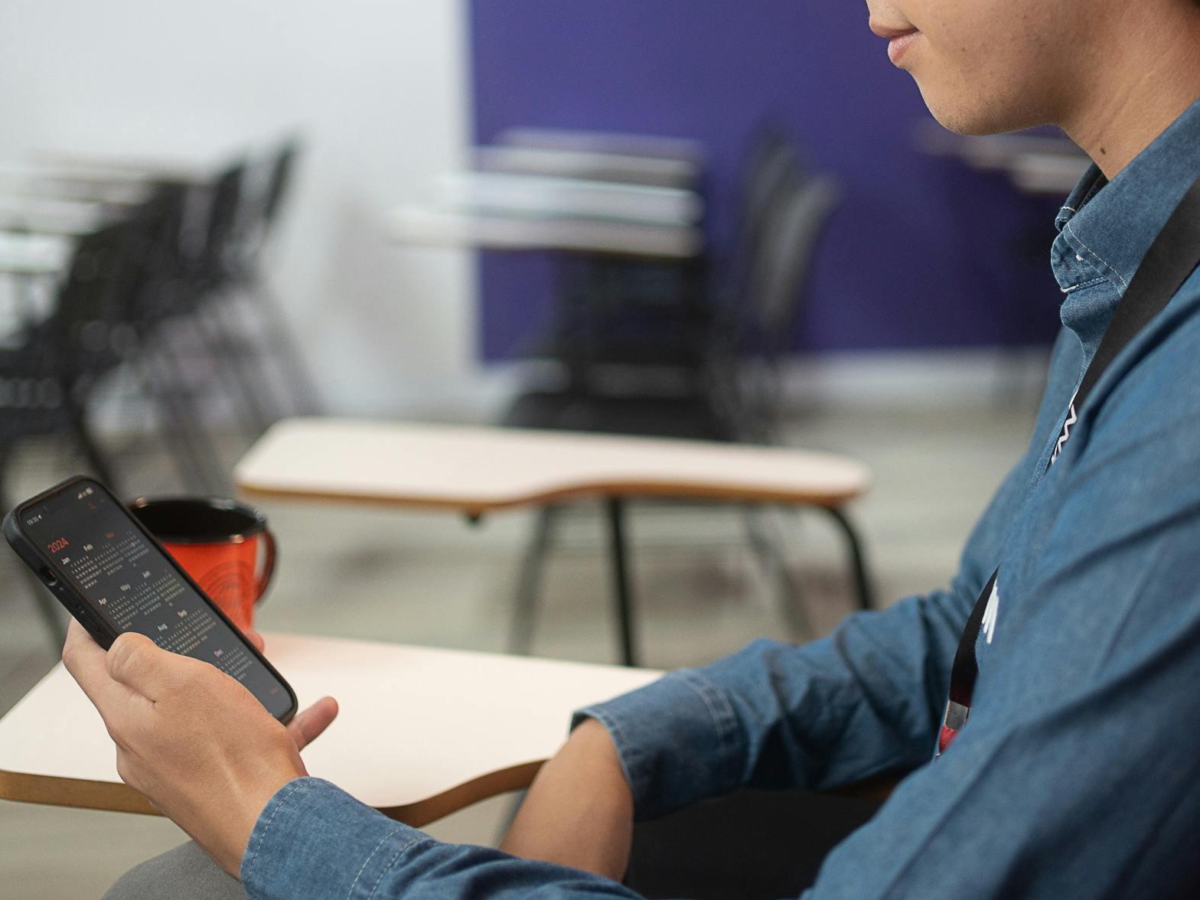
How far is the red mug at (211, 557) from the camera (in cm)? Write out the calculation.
Opposite edges: (134, 501), (252, 630)
Physical size ≈ 13.1 cm
Size in the image = √((252 − 134)² + (630 − 501)²) = 175 px
Focal length ≈ 1590 px
Distance = focal length × physical size / size in the image = 1590 × 13.1 / 175 = 119.0 cm
